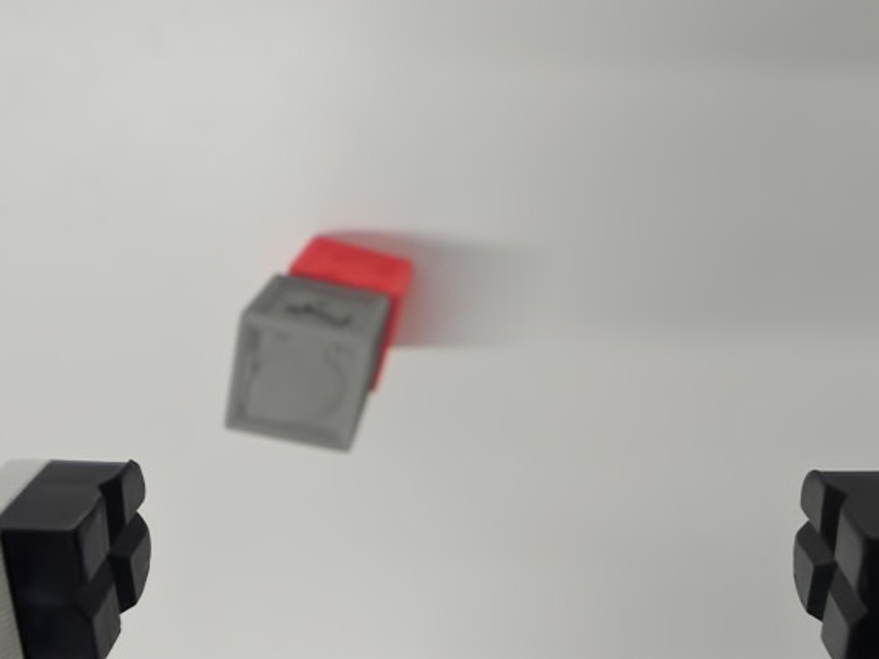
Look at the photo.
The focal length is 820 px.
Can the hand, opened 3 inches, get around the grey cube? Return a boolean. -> true
